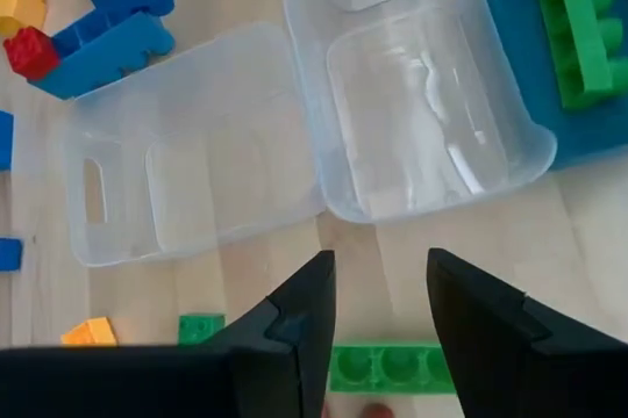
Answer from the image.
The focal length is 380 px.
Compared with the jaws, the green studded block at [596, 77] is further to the right in the image.
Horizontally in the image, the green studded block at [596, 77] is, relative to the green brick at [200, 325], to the right.
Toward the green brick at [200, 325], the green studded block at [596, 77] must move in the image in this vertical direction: down.
